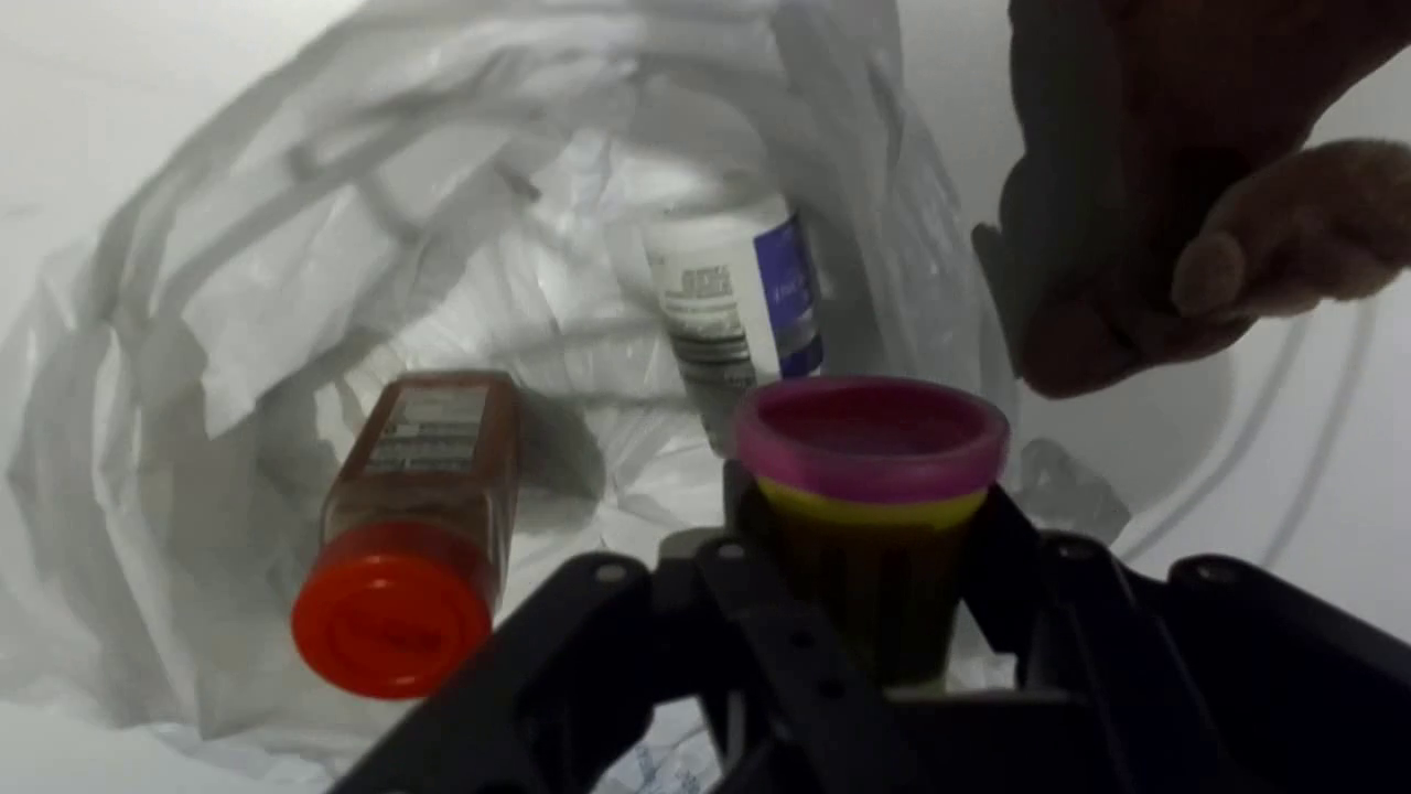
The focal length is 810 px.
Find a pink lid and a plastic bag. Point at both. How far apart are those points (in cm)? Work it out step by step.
Pink lid: at (860, 439), depth ≈ 15.9 cm
Plastic bag: at (369, 235), depth ≈ 19.4 cm
Gap across the image ≈ 12.1 cm
Depth gap = 19.4 - 15.9 = 3.5 cm
Total distance = √(gap across the image² + depth gap²) = √(12.1² + 3.5²) = 12.6 cm
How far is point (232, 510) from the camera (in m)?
0.24
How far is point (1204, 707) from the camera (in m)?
0.09
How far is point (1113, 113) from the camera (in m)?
0.24
